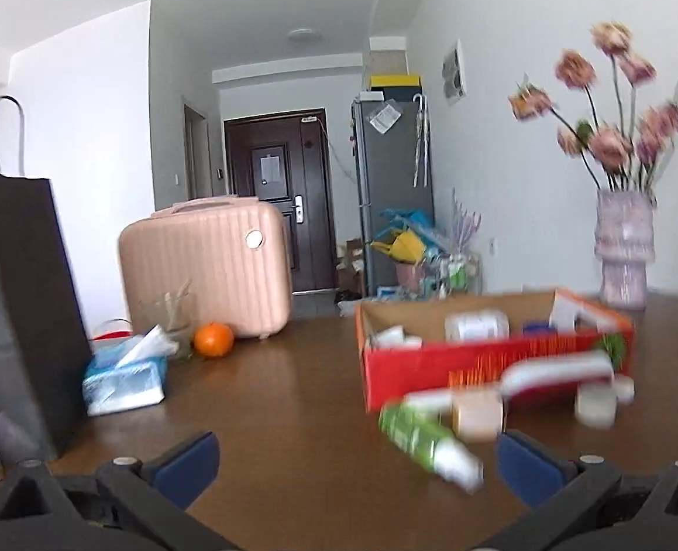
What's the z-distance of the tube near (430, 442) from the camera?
32.7 cm
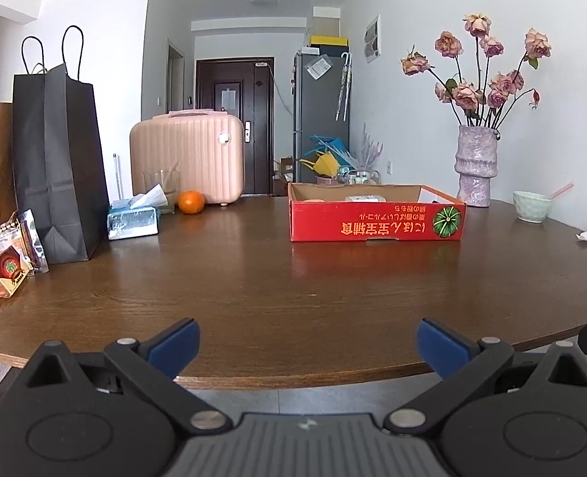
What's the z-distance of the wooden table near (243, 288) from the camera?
40.4 cm
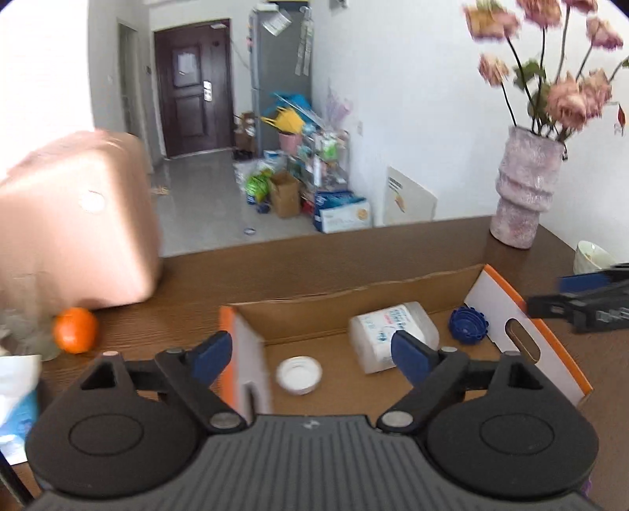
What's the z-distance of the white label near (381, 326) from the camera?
29.1 cm
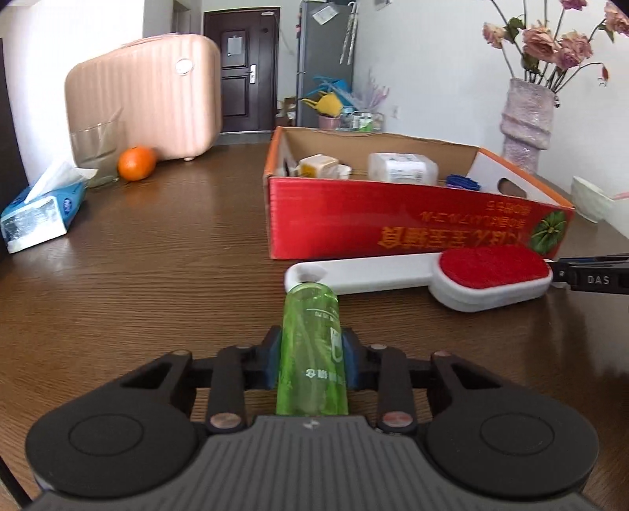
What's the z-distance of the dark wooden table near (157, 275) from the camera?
21.0 cm
